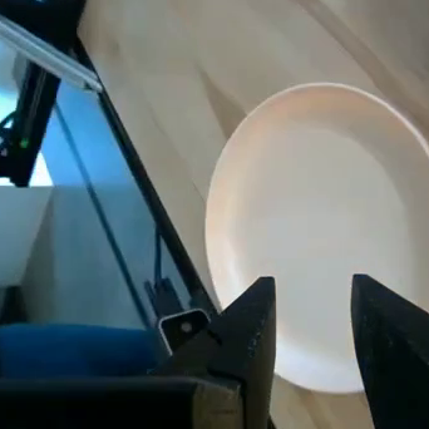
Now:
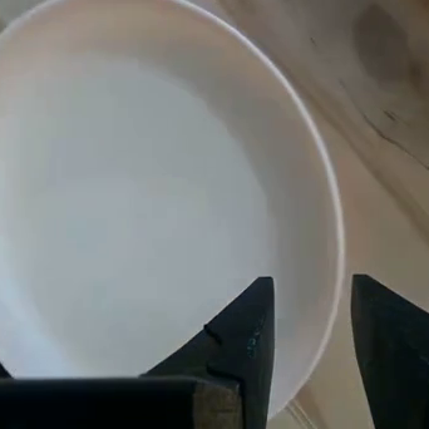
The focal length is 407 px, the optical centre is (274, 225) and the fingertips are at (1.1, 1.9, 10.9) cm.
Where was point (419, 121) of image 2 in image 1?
out of view
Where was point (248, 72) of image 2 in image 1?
[392, 126]
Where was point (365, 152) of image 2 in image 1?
out of view
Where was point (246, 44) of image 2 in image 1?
[389, 109]
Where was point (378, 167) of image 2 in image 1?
out of view
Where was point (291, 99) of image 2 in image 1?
[420, 144]
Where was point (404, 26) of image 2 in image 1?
out of view
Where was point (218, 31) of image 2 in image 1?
[372, 103]
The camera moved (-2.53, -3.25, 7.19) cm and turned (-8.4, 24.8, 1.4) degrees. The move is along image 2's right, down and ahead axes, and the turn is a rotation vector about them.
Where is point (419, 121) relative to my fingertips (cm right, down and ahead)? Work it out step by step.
Same point in image 1: out of view, so can't triangulate
Estimated depth ≈ 14.0 cm
Right of the camera = (x − centre x) × depth ÷ focal length = (419 − 274) × 14.0 ÷ 407 = 5.0 cm
Down from the camera = (y − centre y) × depth ÷ focal length = (121 − 225) × 14.0 ÷ 407 = -3.6 cm
Offset = (right, down, depth) − fingertips = (5.0, -3.6, 14.0) − (1.1, 1.9, 10.9) = (3.9, -5.5, 3.1) cm
Would the fingertips close on that exact spot? no
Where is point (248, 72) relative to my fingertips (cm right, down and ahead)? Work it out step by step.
Same point in image 1: (392, 126)
Lens distortion: small
With the camera's turn undone = (392, 126) rotated by (8.4, -24.8, -1.4) degrees = (210, 62)
Shift in x = 210 − 248 = -38 px
Pixels from centre = 210 − 274 = -64 px
Depth = (focal length × move right − pixels from centre × move ahead) ÷ shift = (407 × (-2.53) − (-64) × 7.19) ÷ (-38) = (-1029.71 − (-460.16)) ÷ (-38) = -569.55 ÷ (-38) = 15.0 cm
Right of the camera = (x − centre x) × depth ÷ focal length = (248 − 274) × 15.0 ÷ 407 = -1.0 cm
Down from the camera = (y − centre y) × depth ÷ focal length = (72 − 225) × 15.0 ÷ 407 = -5.6 cm
Offset = (right, down, depth) − fingertips = (-1.0, -5.6, 15.0) − (1.1, 1.9, 10.9) = (-2.1, -7.5, 4.1) cm
Would the fingertips close on that exact spot? no
